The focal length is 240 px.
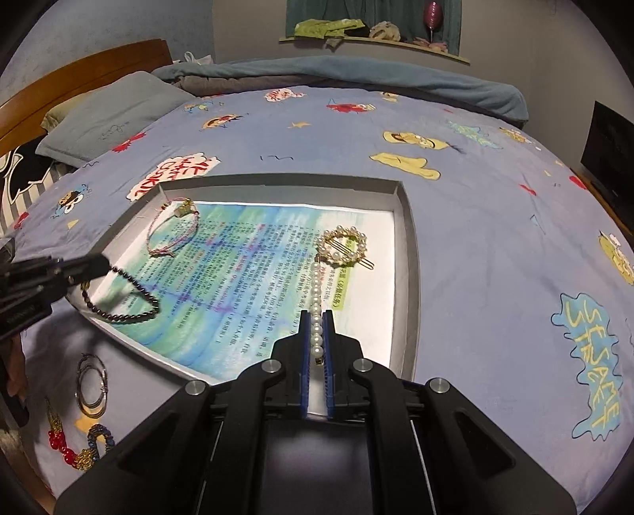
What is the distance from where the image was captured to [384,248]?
189 millimetres

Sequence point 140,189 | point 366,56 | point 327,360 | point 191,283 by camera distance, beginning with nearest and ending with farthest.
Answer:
point 327,360 < point 191,283 < point 140,189 < point 366,56

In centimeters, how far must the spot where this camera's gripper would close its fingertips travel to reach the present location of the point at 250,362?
4.7

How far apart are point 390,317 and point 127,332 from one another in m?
0.199

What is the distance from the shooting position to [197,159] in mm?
359

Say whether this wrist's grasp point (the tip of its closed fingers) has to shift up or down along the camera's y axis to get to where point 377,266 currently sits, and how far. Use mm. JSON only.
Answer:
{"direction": "up", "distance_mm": 32}

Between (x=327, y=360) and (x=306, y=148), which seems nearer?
(x=327, y=360)

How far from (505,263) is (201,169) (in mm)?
410

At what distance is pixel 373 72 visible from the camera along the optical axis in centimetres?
75.8

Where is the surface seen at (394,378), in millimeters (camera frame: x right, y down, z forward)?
(26, 38, 69)

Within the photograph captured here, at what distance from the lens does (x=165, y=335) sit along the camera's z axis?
0.485ft

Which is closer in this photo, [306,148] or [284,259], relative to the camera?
[284,259]

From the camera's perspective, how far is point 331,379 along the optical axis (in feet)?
0.239

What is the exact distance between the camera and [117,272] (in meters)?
0.195

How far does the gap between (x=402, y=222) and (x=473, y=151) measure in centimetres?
34.5

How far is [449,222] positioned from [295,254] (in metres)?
0.153

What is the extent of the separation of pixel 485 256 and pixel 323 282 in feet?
0.487

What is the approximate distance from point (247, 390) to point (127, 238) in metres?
0.263

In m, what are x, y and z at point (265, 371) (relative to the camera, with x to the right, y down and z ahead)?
(-0.016, 0.036, 0.073)

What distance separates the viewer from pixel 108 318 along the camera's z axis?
0.154 m

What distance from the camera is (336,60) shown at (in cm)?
76.5

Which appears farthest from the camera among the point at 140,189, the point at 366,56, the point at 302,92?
the point at 366,56

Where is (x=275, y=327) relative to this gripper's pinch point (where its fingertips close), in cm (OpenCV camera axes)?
(-2.6, 0.7, 2.3)

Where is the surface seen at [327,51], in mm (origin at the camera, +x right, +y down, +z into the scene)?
(119, -1721, 1464)

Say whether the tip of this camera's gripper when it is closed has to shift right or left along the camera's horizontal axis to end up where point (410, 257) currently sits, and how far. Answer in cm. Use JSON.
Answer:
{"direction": "right", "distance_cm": 6.0}

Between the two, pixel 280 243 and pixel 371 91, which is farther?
pixel 371 91

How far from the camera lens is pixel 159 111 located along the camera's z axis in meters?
0.687
